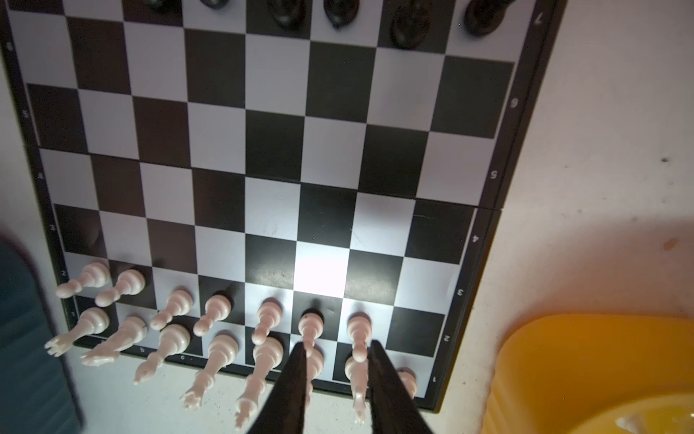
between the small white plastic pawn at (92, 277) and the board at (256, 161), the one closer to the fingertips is the board.
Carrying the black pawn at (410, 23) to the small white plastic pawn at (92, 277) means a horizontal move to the left in the frame.
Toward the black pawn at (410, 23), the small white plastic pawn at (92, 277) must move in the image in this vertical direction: up.
